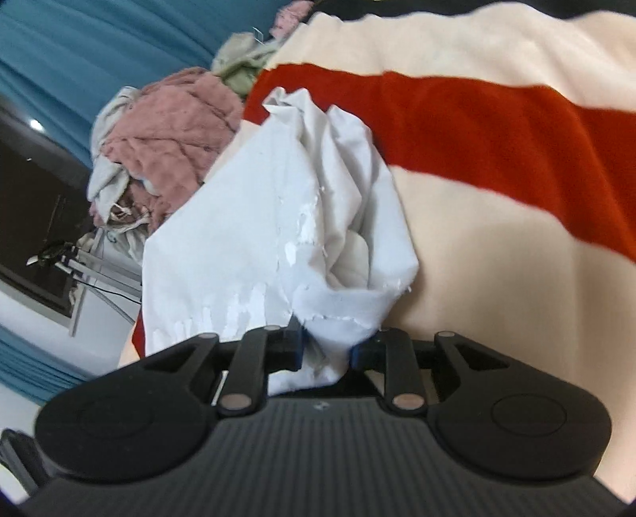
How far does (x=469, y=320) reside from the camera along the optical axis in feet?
0.362

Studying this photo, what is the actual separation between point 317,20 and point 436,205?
366 mm

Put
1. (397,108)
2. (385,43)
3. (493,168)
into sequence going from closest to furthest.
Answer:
(493,168), (397,108), (385,43)

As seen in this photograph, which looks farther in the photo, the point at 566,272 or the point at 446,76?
the point at 446,76

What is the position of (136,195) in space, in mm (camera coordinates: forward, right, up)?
(877, -655, 172)

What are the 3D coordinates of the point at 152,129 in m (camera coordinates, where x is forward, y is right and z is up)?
(0.761, -0.534, 0.361)

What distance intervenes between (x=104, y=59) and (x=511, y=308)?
1662 mm

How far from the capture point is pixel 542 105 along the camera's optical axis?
11.3cm

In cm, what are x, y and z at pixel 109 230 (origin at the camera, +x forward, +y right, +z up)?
(92.0, -81.9, 5.4)

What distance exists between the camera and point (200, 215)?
0.231 m

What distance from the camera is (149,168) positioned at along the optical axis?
0.763m

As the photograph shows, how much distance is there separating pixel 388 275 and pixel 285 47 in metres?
0.406

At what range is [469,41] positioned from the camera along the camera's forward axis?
0.168m

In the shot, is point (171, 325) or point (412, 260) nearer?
point (412, 260)

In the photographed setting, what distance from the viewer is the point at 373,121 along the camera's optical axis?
0.687ft

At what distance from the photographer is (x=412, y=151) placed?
173 millimetres

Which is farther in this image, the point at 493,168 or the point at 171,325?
the point at 171,325

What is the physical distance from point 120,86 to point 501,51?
1527 millimetres

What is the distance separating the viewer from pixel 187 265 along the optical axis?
0.227 meters

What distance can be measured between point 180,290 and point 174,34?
146.6 centimetres

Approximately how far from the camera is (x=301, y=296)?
0.105 metres

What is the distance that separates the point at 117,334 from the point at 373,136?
189.1 centimetres

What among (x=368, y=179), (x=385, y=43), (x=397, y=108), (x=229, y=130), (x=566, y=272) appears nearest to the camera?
(x=566, y=272)
